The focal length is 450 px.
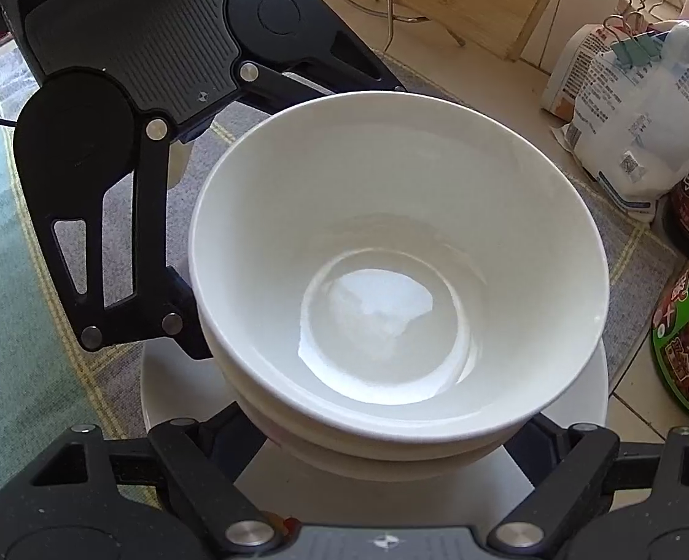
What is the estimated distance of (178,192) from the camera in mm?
274

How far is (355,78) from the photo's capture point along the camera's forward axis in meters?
0.17

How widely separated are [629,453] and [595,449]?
10 millimetres

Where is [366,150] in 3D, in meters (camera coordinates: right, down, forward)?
(0.006, -0.039, 0.132)

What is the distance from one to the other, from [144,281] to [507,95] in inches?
12.95

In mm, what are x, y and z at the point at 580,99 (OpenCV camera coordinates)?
(163, -130, 273)

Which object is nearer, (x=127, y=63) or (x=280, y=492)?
(x=127, y=63)

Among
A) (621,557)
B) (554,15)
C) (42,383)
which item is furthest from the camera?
(554,15)

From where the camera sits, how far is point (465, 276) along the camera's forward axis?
136 millimetres

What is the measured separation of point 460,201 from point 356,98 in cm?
4.4

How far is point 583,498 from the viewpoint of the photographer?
0.06 meters

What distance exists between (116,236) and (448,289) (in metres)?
0.21

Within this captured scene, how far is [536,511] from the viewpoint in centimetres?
5.9

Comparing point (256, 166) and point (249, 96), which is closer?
point (256, 166)

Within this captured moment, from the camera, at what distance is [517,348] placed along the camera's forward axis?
0.368 ft

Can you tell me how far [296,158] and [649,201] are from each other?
243 mm

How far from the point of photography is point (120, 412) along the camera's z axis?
0.19 meters

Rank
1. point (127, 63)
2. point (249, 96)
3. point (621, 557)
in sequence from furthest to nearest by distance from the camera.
point (249, 96), point (127, 63), point (621, 557)

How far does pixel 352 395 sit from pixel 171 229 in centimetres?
18.1

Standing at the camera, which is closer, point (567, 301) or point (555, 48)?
point (567, 301)

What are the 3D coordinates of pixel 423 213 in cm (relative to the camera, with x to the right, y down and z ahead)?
(2.4, -2.1, 13.9)

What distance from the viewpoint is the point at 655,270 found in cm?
23.8

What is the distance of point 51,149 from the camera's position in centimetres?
11.5
